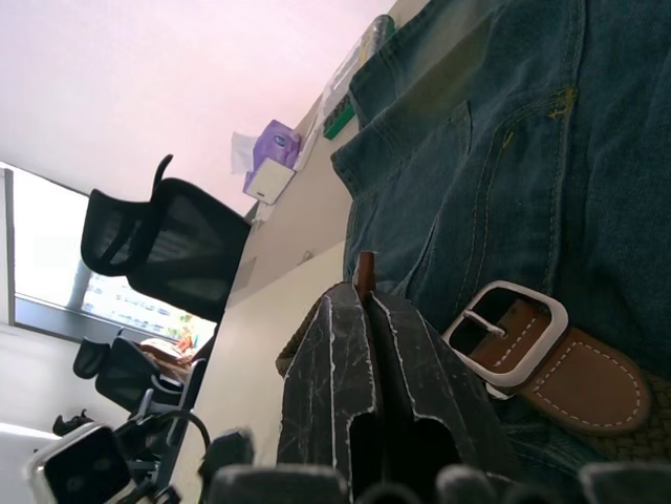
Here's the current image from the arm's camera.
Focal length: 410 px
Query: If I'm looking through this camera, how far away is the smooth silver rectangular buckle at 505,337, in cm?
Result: 15.6
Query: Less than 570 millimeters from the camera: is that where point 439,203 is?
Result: yes
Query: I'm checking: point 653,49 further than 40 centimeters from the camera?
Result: no
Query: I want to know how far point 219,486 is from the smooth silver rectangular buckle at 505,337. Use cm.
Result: 13.4
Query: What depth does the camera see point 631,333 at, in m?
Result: 0.133
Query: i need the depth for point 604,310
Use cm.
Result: 14.4
